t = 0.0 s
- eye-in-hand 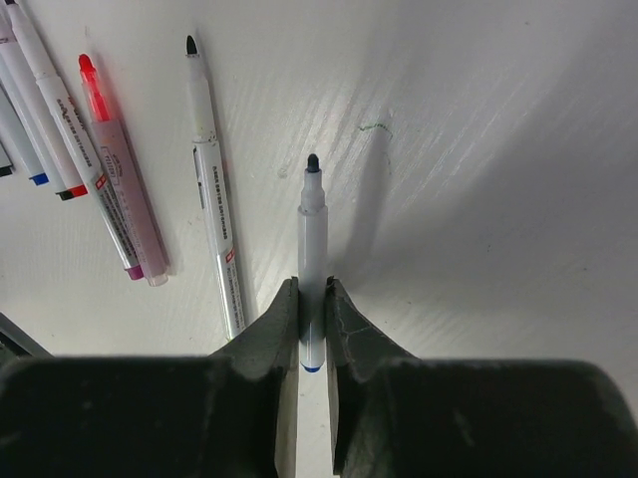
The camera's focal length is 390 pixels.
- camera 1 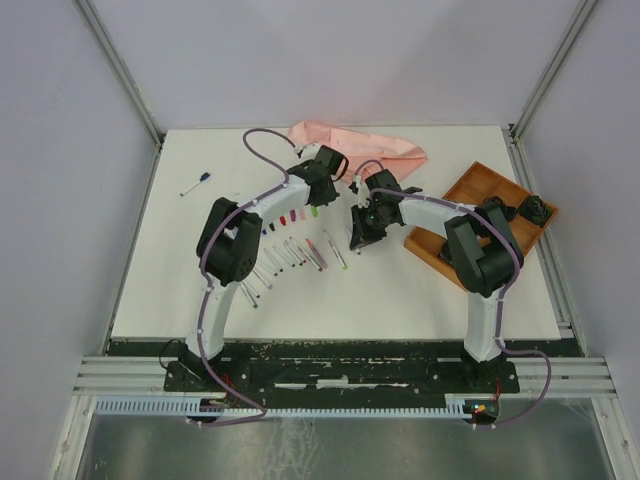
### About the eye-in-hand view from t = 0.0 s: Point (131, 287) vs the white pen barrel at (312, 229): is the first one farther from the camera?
yes

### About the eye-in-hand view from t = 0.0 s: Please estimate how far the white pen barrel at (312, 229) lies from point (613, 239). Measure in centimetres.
The straight-line distance between the white pen barrel at (312, 229) and point (613, 239) is 8.2 centimetres.

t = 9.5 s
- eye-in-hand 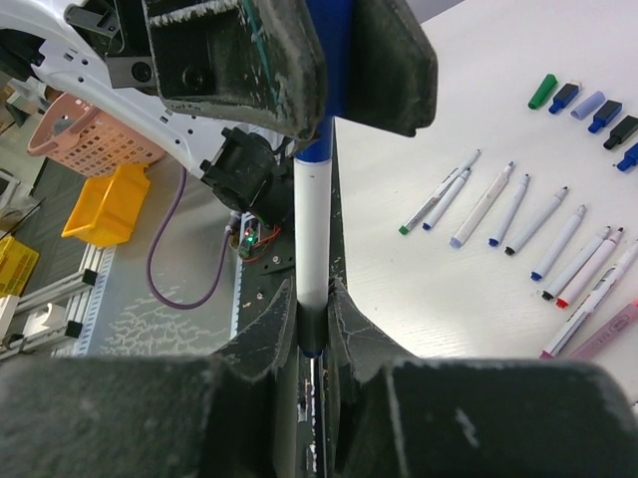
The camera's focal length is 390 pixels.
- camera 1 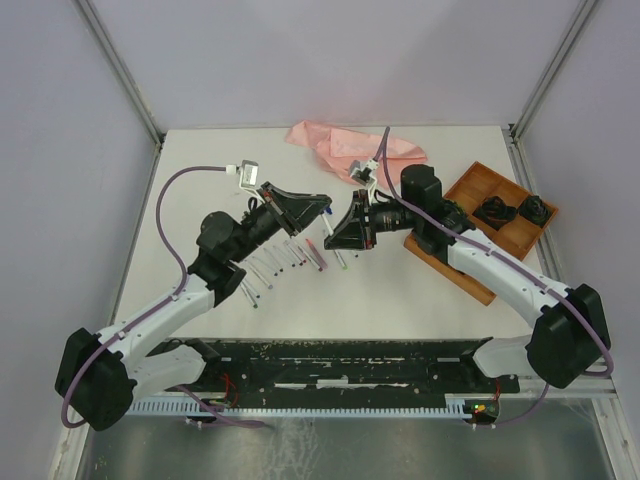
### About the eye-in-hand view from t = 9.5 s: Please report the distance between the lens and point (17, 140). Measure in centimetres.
The z-distance from the camera to point (17, 140) is 439.3 centimetres.

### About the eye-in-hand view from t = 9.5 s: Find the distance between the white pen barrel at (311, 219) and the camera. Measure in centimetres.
Along the camera's viewing axis, the white pen barrel at (311, 219) is 10.1 centimetres out.

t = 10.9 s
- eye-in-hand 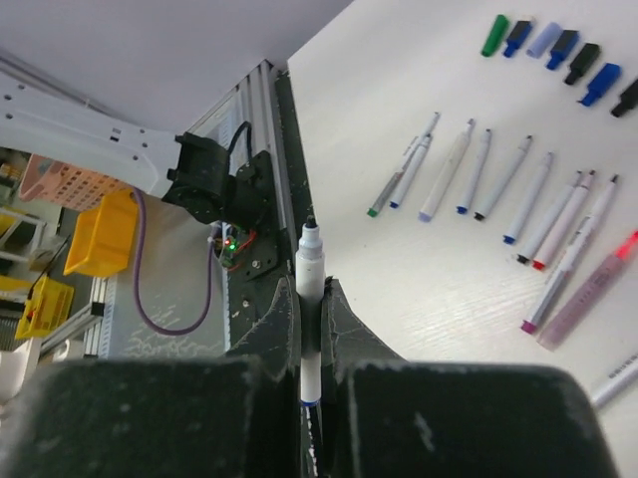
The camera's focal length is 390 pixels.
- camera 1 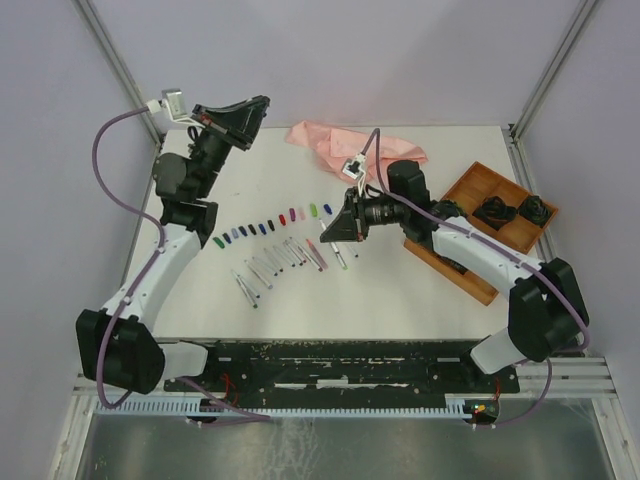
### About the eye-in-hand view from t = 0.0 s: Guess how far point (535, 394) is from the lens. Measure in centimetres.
The depth of point (535, 394) is 3.3 centimetres.

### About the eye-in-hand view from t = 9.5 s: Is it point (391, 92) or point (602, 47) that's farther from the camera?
Seen from the camera, of point (391, 92) and point (602, 47) the further one is point (602, 47).

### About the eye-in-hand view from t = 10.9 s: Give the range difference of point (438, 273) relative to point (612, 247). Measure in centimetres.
The front-to-back separation from point (612, 247) back to point (438, 273) is 8.1 centimetres.

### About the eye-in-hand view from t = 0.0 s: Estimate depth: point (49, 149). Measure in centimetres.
The range from the camera to point (49, 149) is 18.5 centimetres.

